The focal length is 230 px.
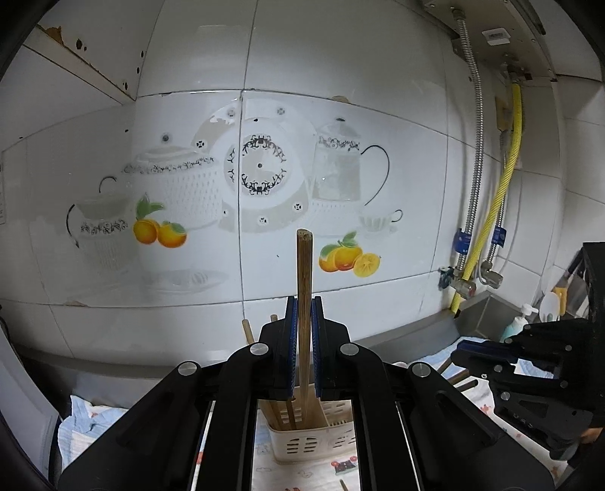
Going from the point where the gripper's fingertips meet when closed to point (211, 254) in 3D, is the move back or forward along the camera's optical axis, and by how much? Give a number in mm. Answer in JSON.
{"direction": "forward", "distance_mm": 121}

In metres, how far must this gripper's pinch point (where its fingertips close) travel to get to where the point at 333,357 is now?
0.05

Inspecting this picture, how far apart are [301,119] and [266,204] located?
0.349 feet

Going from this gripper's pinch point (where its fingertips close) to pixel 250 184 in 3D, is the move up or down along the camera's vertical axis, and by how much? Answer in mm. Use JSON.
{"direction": "up", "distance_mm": 100}

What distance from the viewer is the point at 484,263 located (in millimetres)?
423

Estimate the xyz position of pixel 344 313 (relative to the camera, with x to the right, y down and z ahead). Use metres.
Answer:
(0.061, 0.106, 0.346)

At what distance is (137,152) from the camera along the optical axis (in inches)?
7.36

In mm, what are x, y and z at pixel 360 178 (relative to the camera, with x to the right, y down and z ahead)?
(70, -85, 284)

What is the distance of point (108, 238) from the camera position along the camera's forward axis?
0.654ft

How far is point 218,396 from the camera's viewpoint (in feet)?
0.18

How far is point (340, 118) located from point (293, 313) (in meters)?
0.24

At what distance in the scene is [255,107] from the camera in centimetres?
21.7

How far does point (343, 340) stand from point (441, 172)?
36.1 centimetres

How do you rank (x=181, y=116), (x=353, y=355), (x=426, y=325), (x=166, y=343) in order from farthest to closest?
(x=426, y=325) → (x=166, y=343) → (x=181, y=116) → (x=353, y=355)

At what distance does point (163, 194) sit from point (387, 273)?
328mm

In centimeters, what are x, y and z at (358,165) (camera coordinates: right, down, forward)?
(6.7, -10.0, 27.8)

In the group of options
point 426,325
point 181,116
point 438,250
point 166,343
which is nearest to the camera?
point 181,116

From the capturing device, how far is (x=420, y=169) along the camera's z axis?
31.4 centimetres

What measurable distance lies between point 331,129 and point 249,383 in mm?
267

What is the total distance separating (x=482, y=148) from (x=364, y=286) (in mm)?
315

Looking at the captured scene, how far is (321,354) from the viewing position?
0.261 feet

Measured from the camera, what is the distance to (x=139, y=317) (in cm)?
23.9

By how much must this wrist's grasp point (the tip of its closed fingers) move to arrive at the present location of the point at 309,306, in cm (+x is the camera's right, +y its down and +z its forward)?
(0.2, -0.3, -1.4)

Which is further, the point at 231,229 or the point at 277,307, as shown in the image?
the point at 277,307

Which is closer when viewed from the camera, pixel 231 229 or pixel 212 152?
pixel 212 152

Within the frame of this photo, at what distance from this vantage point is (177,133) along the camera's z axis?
197mm

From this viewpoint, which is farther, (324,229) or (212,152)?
(324,229)
